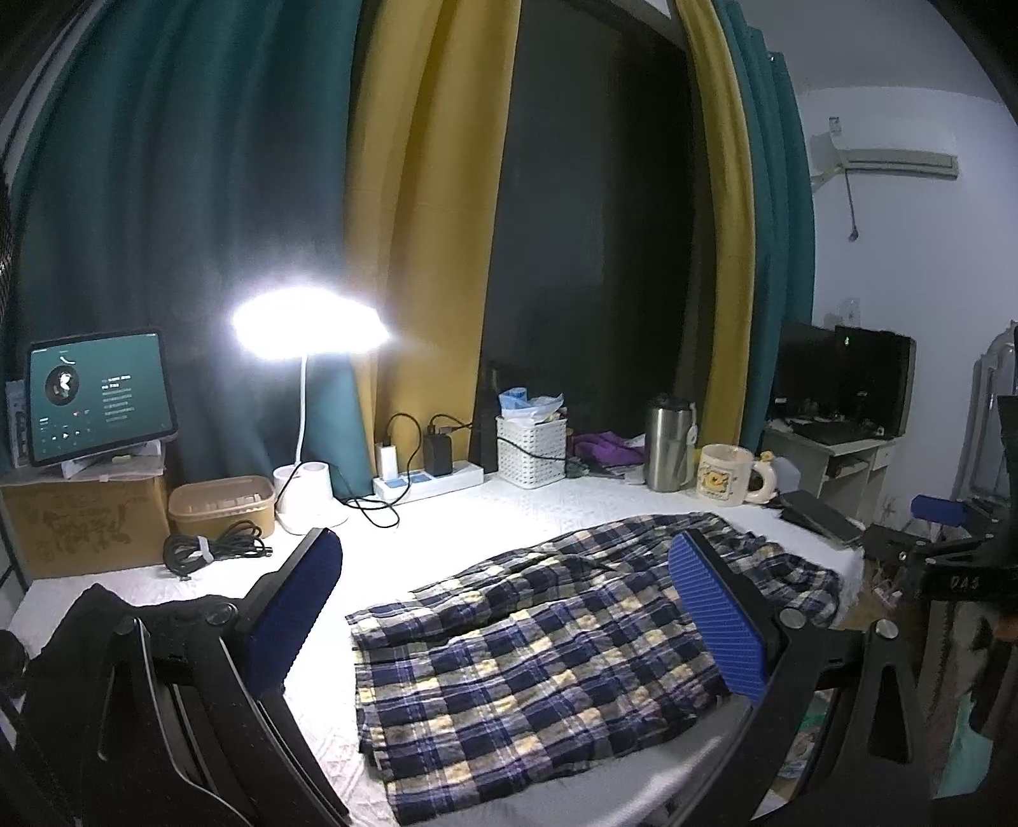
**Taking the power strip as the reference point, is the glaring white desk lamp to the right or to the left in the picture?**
left

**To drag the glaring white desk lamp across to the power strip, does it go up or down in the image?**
down

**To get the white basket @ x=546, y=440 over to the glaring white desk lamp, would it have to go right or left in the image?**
left

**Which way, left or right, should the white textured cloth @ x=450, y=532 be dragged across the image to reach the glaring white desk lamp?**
left

